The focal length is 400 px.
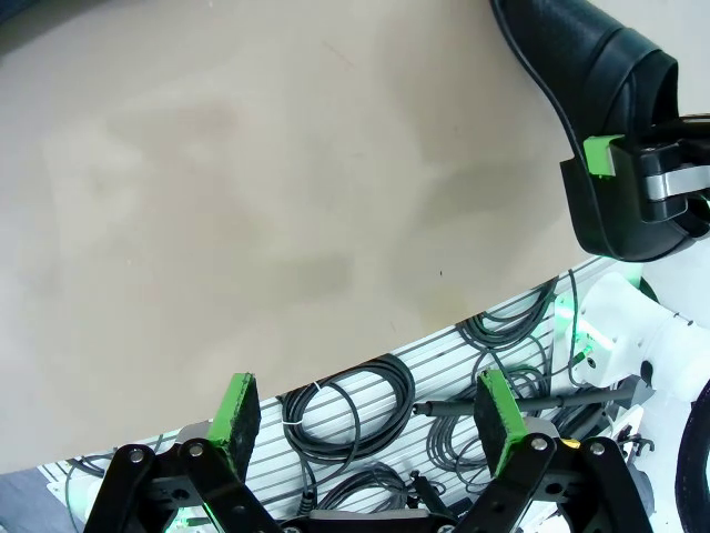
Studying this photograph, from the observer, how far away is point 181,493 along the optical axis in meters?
0.090

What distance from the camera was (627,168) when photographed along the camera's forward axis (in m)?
0.144

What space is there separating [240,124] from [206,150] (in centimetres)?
2.5

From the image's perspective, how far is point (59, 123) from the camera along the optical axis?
0.615 feet

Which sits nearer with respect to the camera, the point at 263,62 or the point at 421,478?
the point at 263,62

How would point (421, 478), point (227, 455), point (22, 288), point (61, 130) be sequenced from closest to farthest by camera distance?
point (227, 455) < point (61, 130) < point (22, 288) < point (421, 478)

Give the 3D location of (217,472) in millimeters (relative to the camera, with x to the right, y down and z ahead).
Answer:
(-33, 49, 84)

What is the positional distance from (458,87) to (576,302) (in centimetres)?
40.9

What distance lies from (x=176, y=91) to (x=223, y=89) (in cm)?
2.9

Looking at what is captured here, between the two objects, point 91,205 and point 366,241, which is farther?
point 366,241

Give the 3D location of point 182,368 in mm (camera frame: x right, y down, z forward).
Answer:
(-126, 72, 269)

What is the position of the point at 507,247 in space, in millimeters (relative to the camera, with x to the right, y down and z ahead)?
(128, -19, 319)

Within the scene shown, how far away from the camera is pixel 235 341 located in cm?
27.5

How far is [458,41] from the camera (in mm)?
245

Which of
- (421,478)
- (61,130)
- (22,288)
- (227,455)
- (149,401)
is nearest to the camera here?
(227,455)

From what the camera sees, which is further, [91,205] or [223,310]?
[223,310]

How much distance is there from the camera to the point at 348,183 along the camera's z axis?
0.854 feet

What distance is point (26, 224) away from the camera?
0.200 metres

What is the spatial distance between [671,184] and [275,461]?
54.3 cm

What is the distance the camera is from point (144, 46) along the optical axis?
0.190 metres

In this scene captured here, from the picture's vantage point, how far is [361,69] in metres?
0.235

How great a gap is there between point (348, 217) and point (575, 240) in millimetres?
227

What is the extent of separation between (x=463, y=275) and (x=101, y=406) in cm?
31.0
